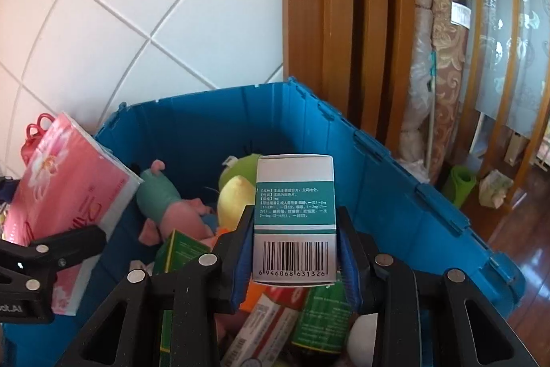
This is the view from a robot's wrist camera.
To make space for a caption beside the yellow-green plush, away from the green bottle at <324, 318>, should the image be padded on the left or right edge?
Left
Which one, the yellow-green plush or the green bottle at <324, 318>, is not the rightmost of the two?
The yellow-green plush
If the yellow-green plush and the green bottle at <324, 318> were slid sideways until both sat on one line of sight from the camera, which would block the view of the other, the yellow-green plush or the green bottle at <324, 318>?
The green bottle
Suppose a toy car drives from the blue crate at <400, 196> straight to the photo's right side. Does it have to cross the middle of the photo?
No
